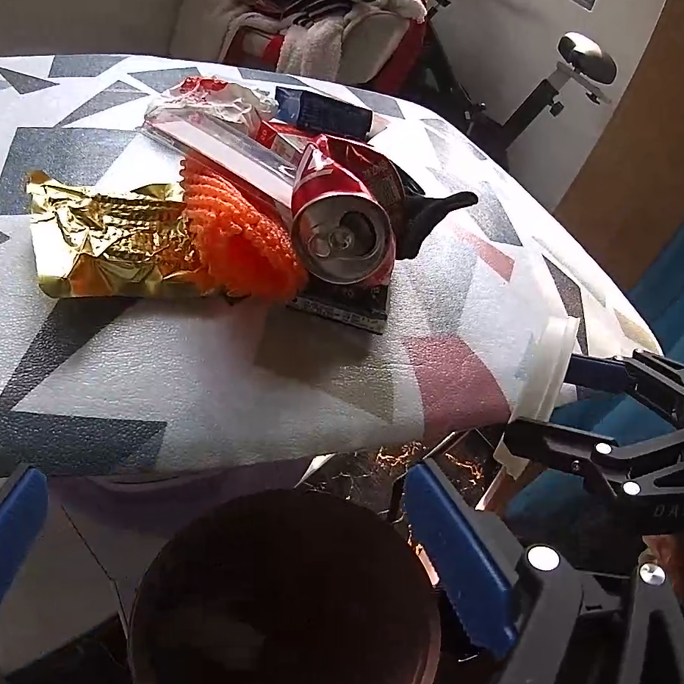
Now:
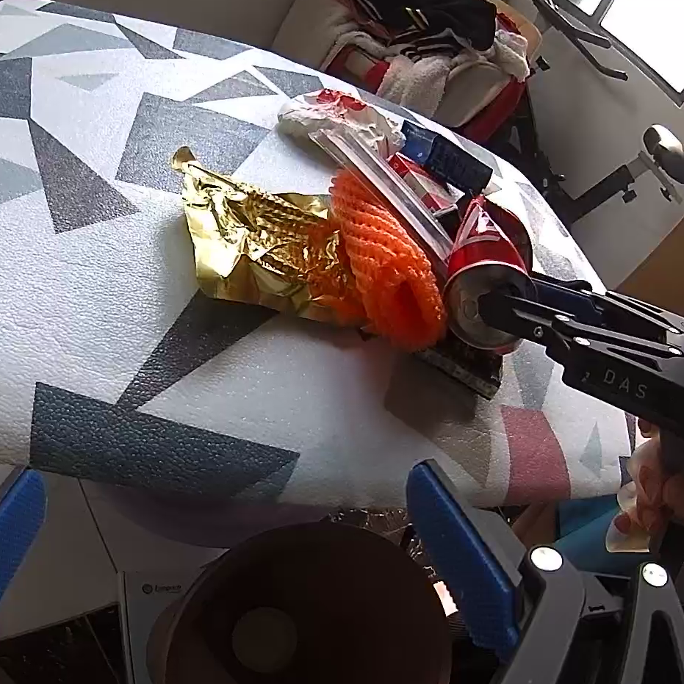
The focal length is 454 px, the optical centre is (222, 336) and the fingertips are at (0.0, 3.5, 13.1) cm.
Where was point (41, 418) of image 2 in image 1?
out of view
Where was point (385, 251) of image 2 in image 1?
[208, 215]
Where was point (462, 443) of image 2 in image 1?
[355, 383]
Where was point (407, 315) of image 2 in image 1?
[252, 270]
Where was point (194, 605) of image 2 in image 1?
[149, 592]
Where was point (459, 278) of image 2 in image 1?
[301, 221]
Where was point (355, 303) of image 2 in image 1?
[212, 272]
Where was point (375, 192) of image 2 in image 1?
[208, 162]
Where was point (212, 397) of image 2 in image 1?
[77, 385]
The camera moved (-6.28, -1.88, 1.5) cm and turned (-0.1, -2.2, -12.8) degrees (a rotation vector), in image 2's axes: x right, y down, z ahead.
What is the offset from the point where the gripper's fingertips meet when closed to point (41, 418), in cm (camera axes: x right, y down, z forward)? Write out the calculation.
Same point in image 1: out of view, so can't triangulate
Estimated depth: about 17.5 cm
Right of the camera: about -7.5 cm
Down from the camera: about 3.4 cm
Offset = (right, down, depth) - fingertips = (-7.5, 3.4, 17.5) - (0.0, 3.5, 13.1) = (-7.5, -0.1, 4.4) cm
Would closing now pinch that exact spot? no
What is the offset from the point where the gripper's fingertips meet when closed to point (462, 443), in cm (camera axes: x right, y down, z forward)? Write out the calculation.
Same point in image 1: (355, 383)
Lens distortion: too large to triangulate
Estimated depth: about 23.4 cm
Right of the camera: about 14.1 cm
Down from the camera: about 6.3 cm
Offset = (right, down, depth) - fingertips = (14.1, 6.3, 23.4) - (0.0, 3.5, 13.1) = (14.1, 2.8, 10.3) cm
Would closing now pinch that exact spot? no
